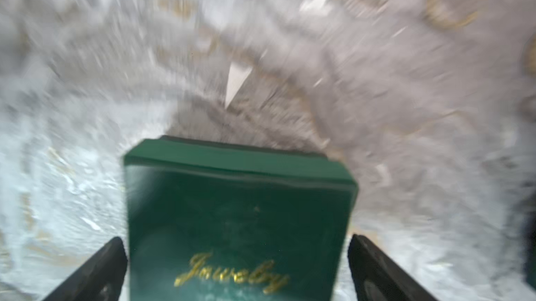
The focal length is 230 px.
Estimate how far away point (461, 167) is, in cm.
11.2
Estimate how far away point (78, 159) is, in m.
0.129
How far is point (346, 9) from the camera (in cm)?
10.3
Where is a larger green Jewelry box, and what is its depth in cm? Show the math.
Position in the image: (248, 235)
Endpoints: (129, 233), (345, 233)
Size in the image = 345 - 129 = 216 px
Physical size ≈ 8.1 cm
Distance = focal length × physical size / size in the image = 230 × 8.1 / 216 = 8.6 cm
